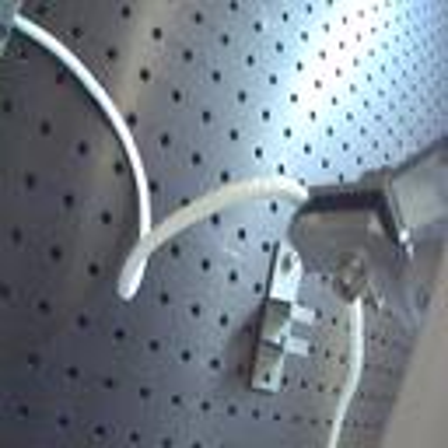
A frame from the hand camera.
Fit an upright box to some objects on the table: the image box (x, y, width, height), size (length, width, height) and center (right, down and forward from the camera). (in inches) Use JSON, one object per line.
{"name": "metal bracket", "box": [252, 245, 63, 147], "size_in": [3.4, 1.2, 1.1], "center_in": [1.9, 2.3, 10.9]}

